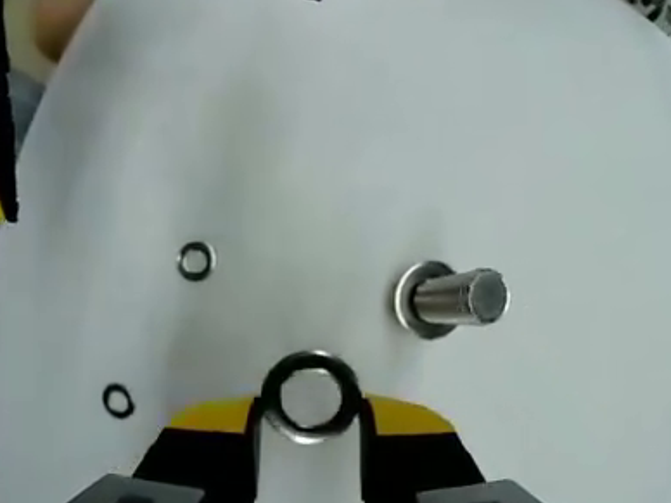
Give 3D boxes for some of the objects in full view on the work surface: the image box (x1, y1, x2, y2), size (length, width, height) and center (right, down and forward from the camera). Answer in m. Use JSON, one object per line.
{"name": "metal screw", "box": [393, 261, 510, 341], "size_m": [0.033, 0.025, 0.067], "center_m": [0.042, 0.020, 0.144]}

